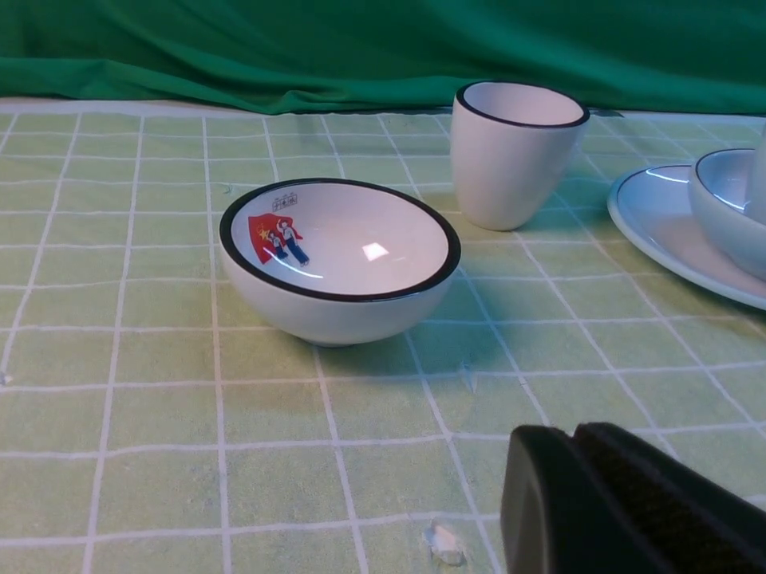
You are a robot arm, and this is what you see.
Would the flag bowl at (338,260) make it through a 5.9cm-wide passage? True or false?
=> False.
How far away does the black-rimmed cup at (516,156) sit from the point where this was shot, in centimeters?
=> About 41.8cm.
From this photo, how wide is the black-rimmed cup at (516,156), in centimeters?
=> About 7.0cm.
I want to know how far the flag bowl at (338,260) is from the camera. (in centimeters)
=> About 39.3cm.
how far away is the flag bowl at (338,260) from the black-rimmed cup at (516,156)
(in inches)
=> About 4.9in.
